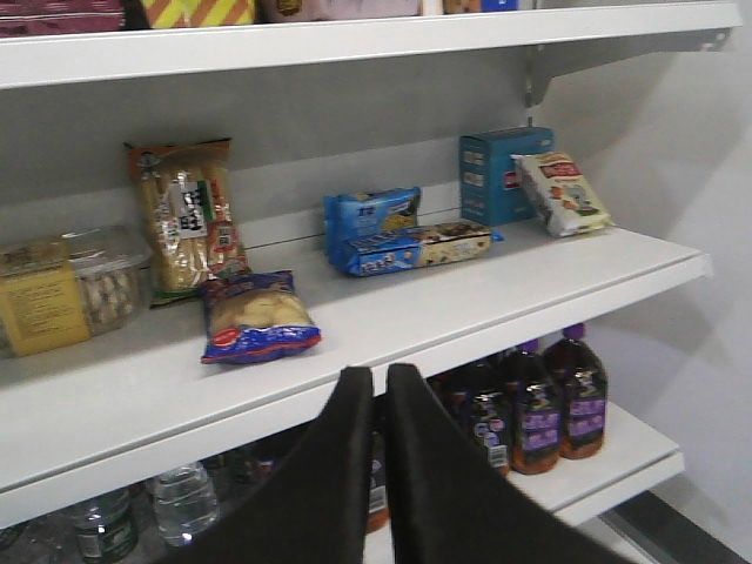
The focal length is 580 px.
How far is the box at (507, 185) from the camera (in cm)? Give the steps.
Physical size ~ 15.3 cm
Edges: (507, 129), (507, 222)
Size in the image = 222 - 129 = 93 px
Distance from the camera = focal length * physical size / size in the image = 580 * 15.3 / 93 = 95.4 cm
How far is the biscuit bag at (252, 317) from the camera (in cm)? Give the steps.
Physical size ~ 10.9 cm
Edges: (207, 322), (307, 312)
Size in the image = sqrt((307 - 207)**2 + (322 - 312)**2) = 100 px
Distance from the camera = focal length * physical size / size in the image = 580 * 10.9 / 100 = 63.2 cm
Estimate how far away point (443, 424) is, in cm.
9.1
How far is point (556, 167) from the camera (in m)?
0.912
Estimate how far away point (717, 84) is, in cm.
89.5
